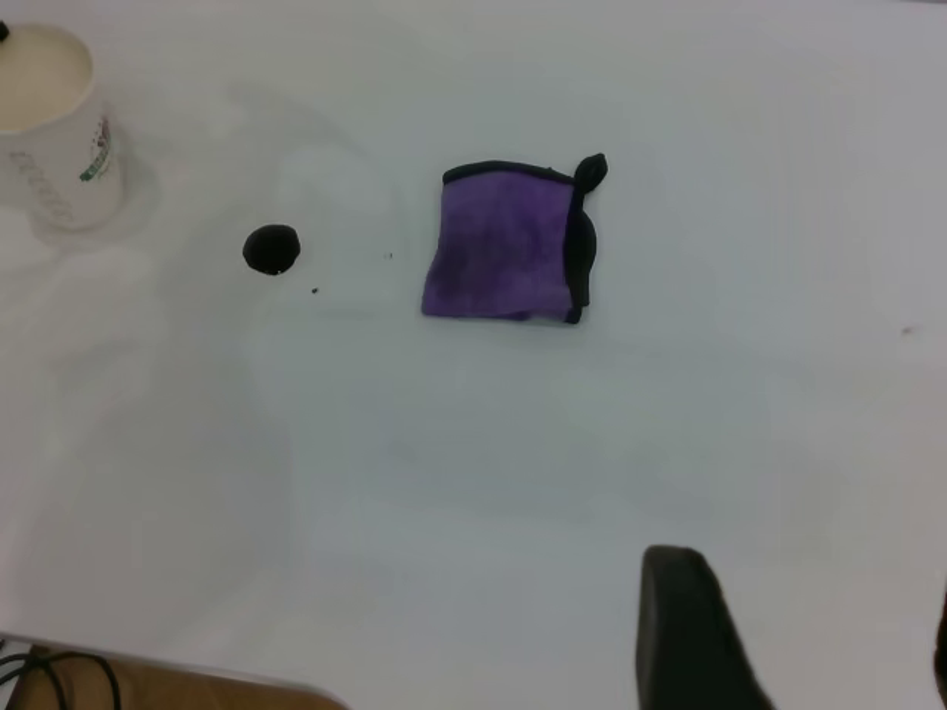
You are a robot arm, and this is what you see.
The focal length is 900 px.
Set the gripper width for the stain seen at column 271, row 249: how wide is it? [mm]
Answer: about 39 mm
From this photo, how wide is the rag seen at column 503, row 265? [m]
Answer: about 0.103 m
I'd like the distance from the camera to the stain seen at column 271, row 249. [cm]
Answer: about 61.0 cm
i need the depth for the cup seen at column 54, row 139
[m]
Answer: about 0.536 m
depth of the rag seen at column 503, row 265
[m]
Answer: about 0.578 m
